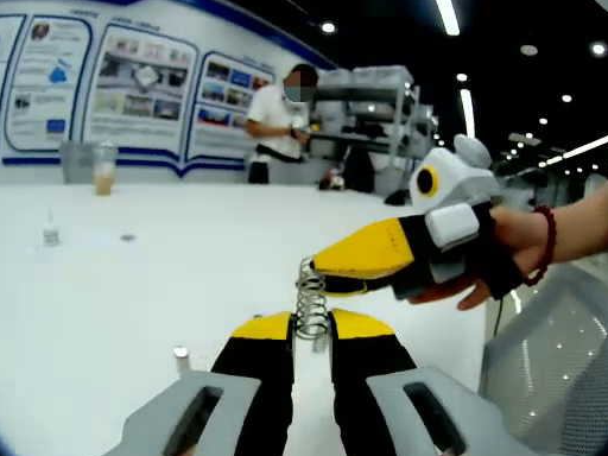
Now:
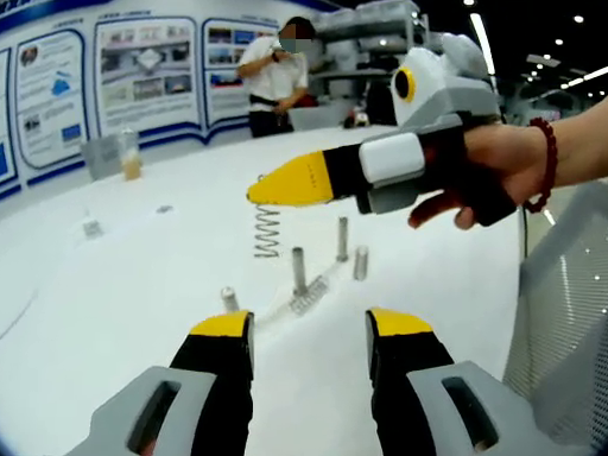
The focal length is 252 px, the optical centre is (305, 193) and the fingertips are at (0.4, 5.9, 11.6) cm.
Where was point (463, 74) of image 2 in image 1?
[474, 165]
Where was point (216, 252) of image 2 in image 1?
[176, 298]
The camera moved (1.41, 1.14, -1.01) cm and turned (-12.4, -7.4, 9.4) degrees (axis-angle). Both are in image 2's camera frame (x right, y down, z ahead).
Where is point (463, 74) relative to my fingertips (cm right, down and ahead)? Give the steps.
Same point in image 1: (474, 165)
Lens distortion: too large to triangulate
Estimated depth ≈ 13.7 cm
Right of the camera ≈ 11.1 cm
Down from the camera ≈ -8.4 cm
From the fingertips = (right, down, depth) − fingertips = (11.1, -8.4, 13.7) − (0.4, 5.9, 11.6) = (10.7, -14.3, 2.1) cm
Between the fingers? no
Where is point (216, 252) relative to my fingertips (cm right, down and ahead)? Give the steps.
Same point in image 1: (176, 298)
Lens distortion: too large to triangulate
Estimated depth ≈ 33.5 cm
Right of the camera ≈ -12.6 cm
Down from the camera ≈ 8.3 cm
From the fingertips = (right, down, depth) − fingertips = (-12.6, 8.3, 33.5) − (0.4, 5.9, 11.6) = (-13.0, 2.4, 21.9) cm
Between the fingers? no
